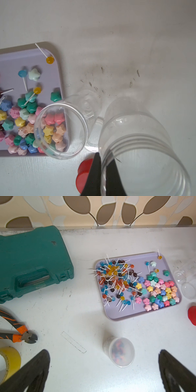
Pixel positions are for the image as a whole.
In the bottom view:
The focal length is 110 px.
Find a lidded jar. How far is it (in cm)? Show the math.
Location: (119, 352)
Edges: (110, 359), (130, 341)
Size in the image = √((130 - 110)² + (359 - 341)²) = 27 px
Actual size ≈ 5.5 cm
Distance from the camera = focal length × actual size / size in the image = 110 × 5.5 / 27 = 22.4 cm
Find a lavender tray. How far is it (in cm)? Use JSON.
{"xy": [119, 314], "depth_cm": 37.4}
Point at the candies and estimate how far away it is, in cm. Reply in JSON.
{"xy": [139, 285], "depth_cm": 40.5}
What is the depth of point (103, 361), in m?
0.326
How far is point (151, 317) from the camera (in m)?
0.390
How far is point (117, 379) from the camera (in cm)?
31.8
